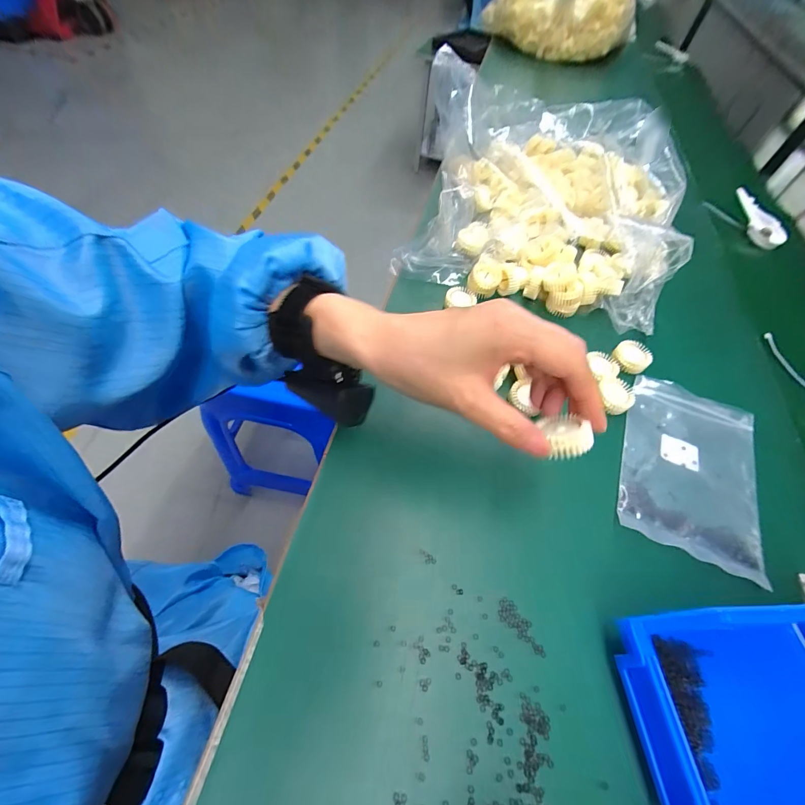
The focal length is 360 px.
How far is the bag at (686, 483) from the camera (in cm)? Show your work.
Edges: (636, 378), (770, 590)
Actual size ≈ 19.9 cm
Size in pixels = √((770 - 636)² + (590 - 378)²) = 251 px
Depth = focal length · actual size / size in pixels = 360 · 19.9 / 251 = 28.5 cm
